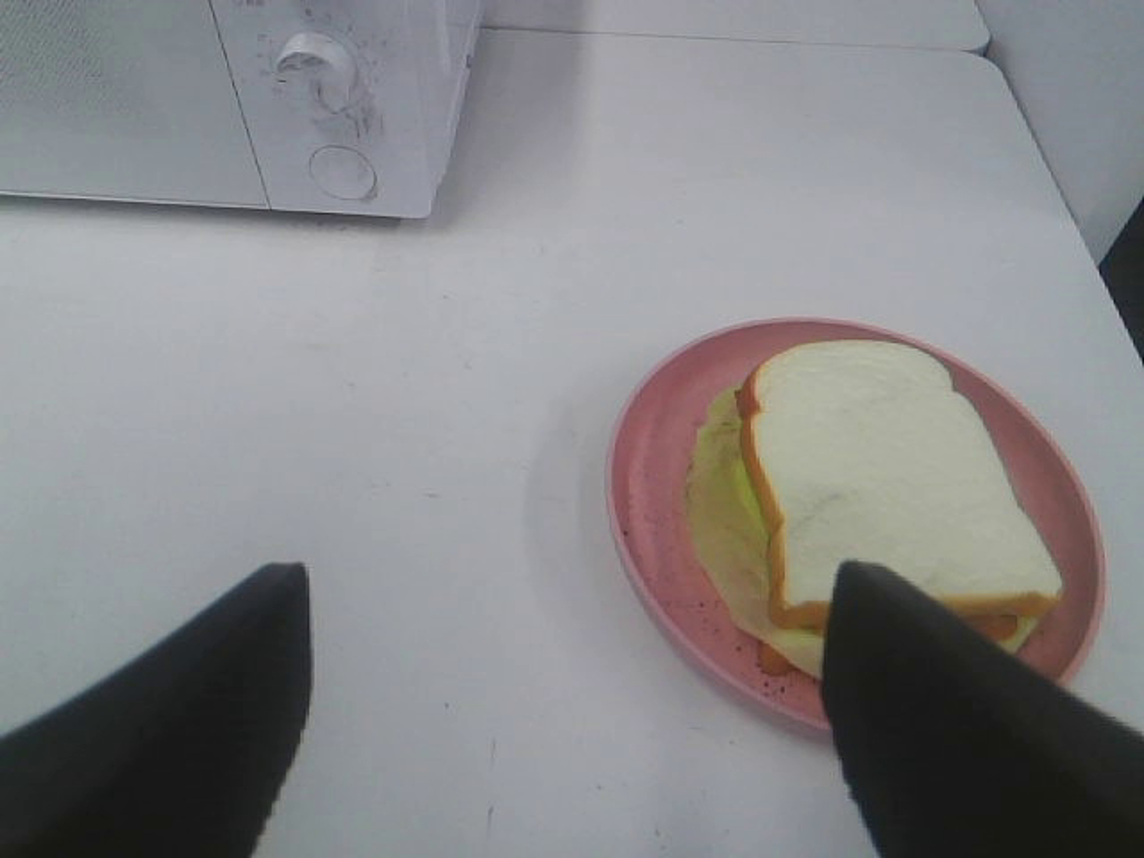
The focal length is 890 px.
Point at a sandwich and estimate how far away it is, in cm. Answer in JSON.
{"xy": [848, 451], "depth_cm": 37.1}
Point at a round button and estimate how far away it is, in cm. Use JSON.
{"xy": [344, 174], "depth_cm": 49.4}
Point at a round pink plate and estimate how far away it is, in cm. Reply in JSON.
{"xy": [653, 442], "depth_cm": 42.5}
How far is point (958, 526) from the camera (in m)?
0.350
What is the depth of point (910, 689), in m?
0.097
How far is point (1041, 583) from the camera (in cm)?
33.6
